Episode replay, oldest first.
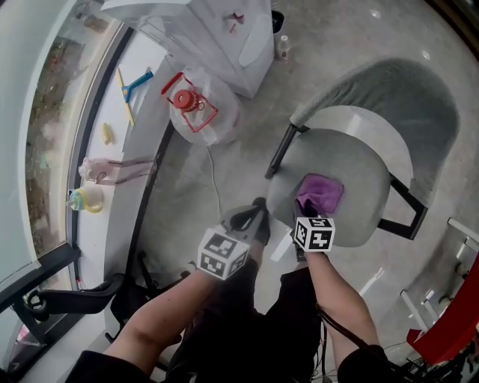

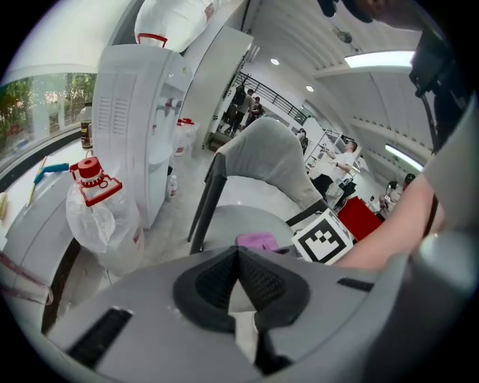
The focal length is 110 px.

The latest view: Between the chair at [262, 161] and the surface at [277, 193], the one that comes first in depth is the chair at [262, 161].
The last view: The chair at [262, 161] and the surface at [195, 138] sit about 1.27 m from each other.
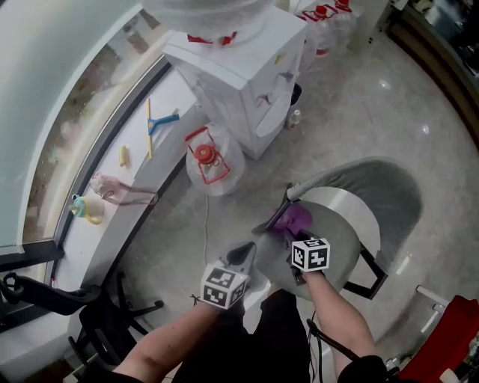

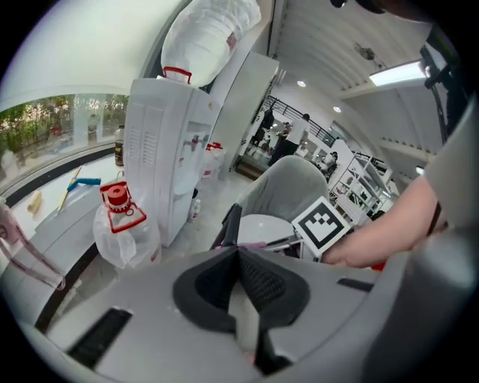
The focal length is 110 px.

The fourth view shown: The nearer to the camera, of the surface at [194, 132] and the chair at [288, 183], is the surface at [194, 132].
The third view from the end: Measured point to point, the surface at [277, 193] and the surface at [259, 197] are 0.61 m apart.
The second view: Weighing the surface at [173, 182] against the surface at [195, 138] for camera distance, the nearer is the surface at [173, 182].
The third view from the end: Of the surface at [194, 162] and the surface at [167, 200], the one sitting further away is the surface at [194, 162].
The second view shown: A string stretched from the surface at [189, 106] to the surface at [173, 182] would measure 1.08 m.
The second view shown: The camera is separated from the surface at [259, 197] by 1.58 m.
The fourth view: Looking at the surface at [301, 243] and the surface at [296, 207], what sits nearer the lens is the surface at [301, 243].
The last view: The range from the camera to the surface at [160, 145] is 0.31 m.
